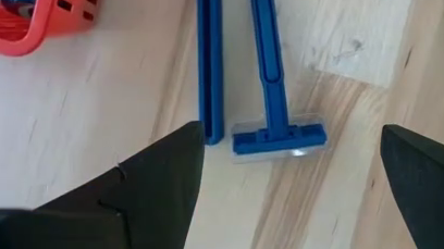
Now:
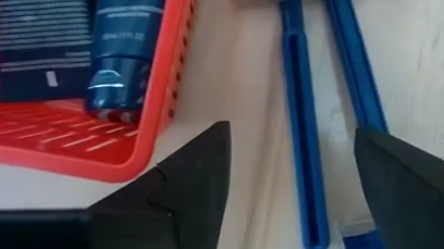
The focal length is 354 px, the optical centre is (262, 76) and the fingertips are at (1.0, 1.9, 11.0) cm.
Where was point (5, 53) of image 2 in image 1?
out of view
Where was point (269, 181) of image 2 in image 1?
[179, 80]
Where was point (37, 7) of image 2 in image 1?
out of view
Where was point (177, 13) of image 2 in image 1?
out of view
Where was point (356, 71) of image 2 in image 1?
out of view
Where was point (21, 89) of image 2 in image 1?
out of view
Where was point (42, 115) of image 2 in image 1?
out of view
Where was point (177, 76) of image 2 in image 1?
out of view
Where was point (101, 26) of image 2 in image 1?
out of view
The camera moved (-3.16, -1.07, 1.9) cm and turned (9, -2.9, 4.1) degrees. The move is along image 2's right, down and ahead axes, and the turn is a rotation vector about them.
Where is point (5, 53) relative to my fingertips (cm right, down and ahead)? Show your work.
In image 1: out of view, so can't triangulate
Depth: about 13.9 cm
Right of the camera = (x - centre x) * depth / focal length = (5 - 262) * 13.9 / 354 = -10.1 cm
Down from the camera = (y - centre y) * depth / focal length = (53 - 76) * 13.9 / 354 = -0.9 cm
From the fingertips = (right, down, depth) - fingertips = (-10.1, -0.9, 13.9) - (1.0, 1.9, 11.0) = (-11.1, -2.8, 2.9) cm
If I closed now, would that point be between the fingertips? no
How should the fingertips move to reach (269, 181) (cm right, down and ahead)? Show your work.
In image 1: (179, 80)
Lens distortion: small
Corrected for the turn = (179, 80) rotated by (-9, 2.9, -4.1) degrees = (199, 141)
Parallax in x = 199 - 269 = -70 px
Pixels from centre = 199 - 262 = -63 px
Depth = (focal length * move right - pixels from centre * move ahead) / parallax = (354 * (-3.16) - (-63) * 1.9) / (-70) = (-1118.64 - (-119.7)) / (-70) = -998.94 / (-70) = 14.3 cm
Right of the camera = (x - centre x) * depth / focal length = (269 - 262) * 14.3 / 354 = 0.3 cm
Down from the camera = (y - centre y) * depth / focal length = (181 - 76) * 14.3 / 354 = 4.2 cm
From the fingertips = (right, down, depth) - fingertips = (0.3, 4.2, 14.3) - (1.0, 1.9, 11.0) = (-0.7, 2.3, 3.3) cm
If I closed now, would that point be between the fingertips? no
